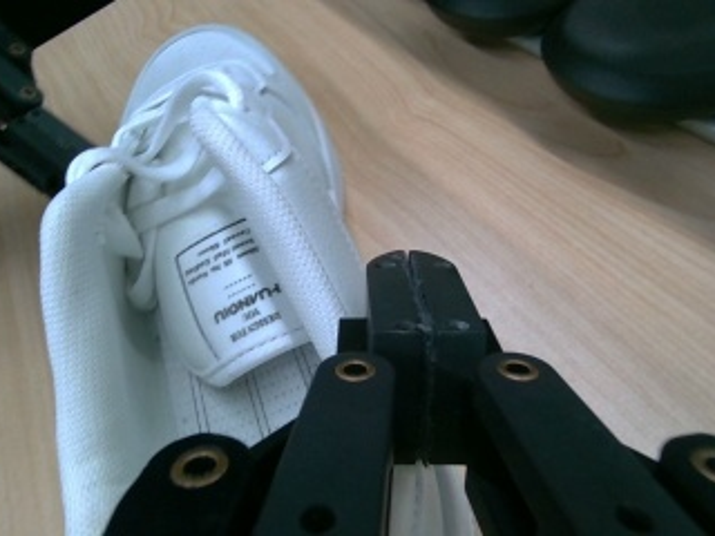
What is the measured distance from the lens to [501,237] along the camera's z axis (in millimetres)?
195

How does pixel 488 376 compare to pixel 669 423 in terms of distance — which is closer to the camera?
pixel 488 376

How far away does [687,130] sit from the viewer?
0.196 metres

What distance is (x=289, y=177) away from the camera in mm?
153

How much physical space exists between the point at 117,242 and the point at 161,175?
2.7cm

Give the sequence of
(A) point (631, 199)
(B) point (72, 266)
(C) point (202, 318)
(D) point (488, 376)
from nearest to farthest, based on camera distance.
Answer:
(D) point (488, 376), (B) point (72, 266), (C) point (202, 318), (A) point (631, 199)

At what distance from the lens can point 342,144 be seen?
0.250 metres

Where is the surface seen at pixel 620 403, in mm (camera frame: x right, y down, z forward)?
(83, 43, 151)

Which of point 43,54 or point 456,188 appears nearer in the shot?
point 456,188

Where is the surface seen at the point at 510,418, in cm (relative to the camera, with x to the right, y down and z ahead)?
(1.9, 1.9, 6.1)

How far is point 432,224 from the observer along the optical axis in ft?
0.683

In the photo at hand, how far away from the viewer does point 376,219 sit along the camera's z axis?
0.218 meters

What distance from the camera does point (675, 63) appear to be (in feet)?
0.560

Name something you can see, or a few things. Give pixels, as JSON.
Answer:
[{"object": "tongue label", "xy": [231, 295]}]

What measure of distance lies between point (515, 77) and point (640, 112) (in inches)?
3.03

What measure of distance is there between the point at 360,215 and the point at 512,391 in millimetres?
162

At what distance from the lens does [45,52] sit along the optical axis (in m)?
0.412

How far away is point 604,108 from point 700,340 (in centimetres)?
9.3
